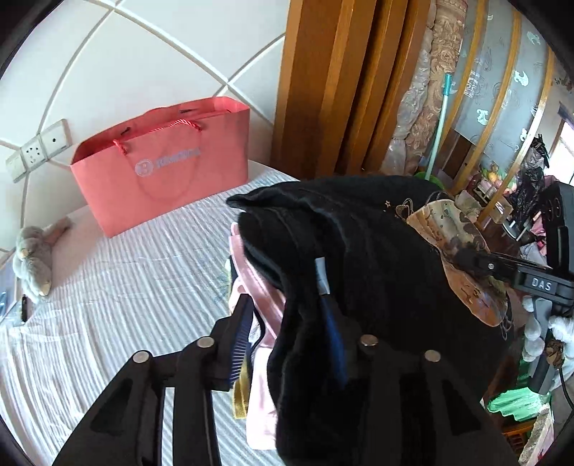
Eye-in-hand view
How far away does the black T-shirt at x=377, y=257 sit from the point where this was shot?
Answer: 0.137 m
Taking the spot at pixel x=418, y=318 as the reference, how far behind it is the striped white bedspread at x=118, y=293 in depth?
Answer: 0.111 m
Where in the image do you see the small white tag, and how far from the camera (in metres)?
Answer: x=322, y=276, 0.125 m
